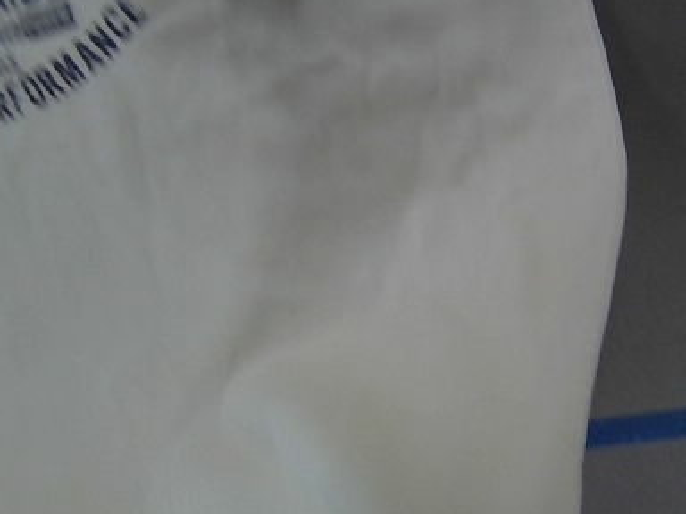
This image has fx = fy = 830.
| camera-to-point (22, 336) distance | 31.2 cm. |
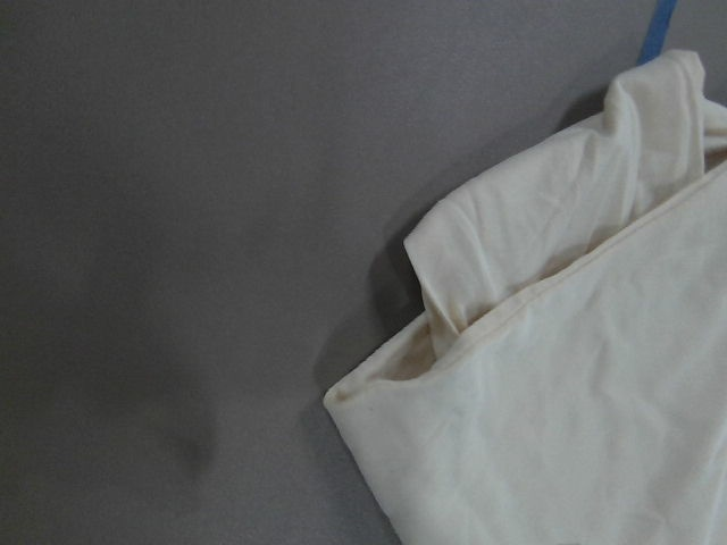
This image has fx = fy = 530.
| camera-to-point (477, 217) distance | 18.7 cm. |
